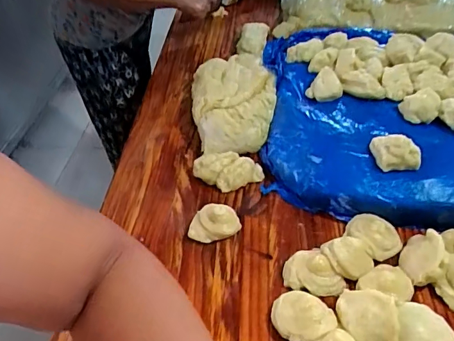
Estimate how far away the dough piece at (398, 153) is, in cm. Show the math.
Edges: (370, 152), (421, 152)
Real span ≈ 8.4 cm
Span in pixels = 421 - 370 = 51 px
Focal length ≈ 440 px
Distance from the camera = focal length * real span / span in pixels = 440 * 8.4 / 51 = 72.5 cm
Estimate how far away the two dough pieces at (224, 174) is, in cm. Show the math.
Edges: (194, 176), (262, 168)
Real span ≈ 12.7 cm
Span in pixels = sqrt((262 - 194)^2 + (176 - 168)^2) = 68 px
Distance from the camera = focal length * real span / span in pixels = 440 * 12.7 / 68 = 82.2 cm
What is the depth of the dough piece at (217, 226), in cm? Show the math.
Edges: (189, 225), (241, 225)
Real span ≈ 8.7 cm
Span in pixels = 241 - 189 = 52 px
Distance from the camera = focal length * real span / span in pixels = 440 * 8.7 / 52 = 73.6 cm
